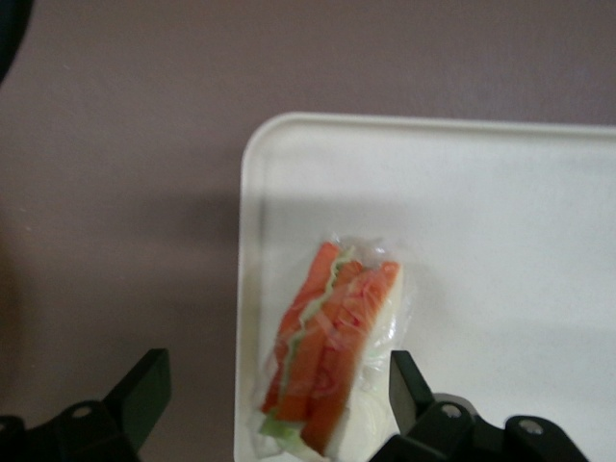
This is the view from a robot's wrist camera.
in-plane offset from the gripper axis to the tray at (497, 212) - right: 12.1cm; up: 5.7cm
remaining stroke from the jaw tips to the tray at (497, 212) - 6.2cm
